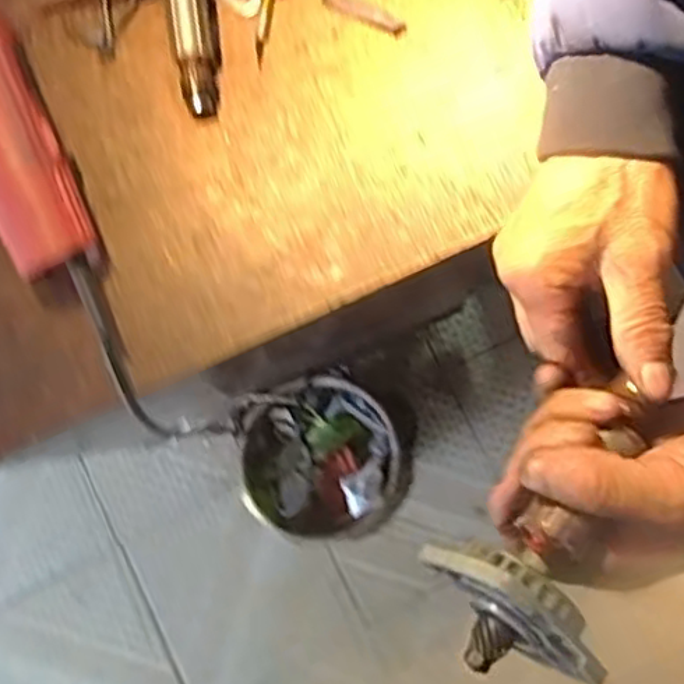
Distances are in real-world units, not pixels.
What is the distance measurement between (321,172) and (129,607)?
0.983m

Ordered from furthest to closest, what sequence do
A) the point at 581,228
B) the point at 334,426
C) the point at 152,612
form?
the point at 152,612, the point at 334,426, the point at 581,228

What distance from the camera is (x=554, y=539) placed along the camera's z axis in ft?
1.088

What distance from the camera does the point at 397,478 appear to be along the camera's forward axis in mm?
1106

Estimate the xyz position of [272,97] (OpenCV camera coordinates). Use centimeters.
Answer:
(-5.1, -18.6, 59.2)

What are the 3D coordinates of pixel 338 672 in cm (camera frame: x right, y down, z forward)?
(-0.2, 49.2, 128.9)

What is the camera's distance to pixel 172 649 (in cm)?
126.7

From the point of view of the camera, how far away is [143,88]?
1.974 feet

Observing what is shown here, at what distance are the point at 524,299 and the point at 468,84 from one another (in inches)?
11.39

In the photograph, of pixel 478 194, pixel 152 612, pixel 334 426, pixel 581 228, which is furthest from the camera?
pixel 152 612

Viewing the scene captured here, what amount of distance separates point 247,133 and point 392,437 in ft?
2.026

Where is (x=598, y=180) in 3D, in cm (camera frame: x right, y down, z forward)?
(10.9, -6.9, 33.2)

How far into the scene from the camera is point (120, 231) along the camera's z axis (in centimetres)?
56.5

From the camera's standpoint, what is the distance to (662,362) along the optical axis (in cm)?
33.2

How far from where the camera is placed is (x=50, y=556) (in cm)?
131.6

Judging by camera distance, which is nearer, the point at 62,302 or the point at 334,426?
the point at 62,302

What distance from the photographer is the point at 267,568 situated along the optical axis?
4.279 ft

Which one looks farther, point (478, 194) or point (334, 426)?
point (334, 426)

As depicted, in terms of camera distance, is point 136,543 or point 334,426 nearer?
point 334,426

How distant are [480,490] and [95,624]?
2.101 ft

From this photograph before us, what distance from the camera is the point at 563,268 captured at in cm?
33.9

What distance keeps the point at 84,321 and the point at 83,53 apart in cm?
20.7

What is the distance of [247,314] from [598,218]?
0.294 m
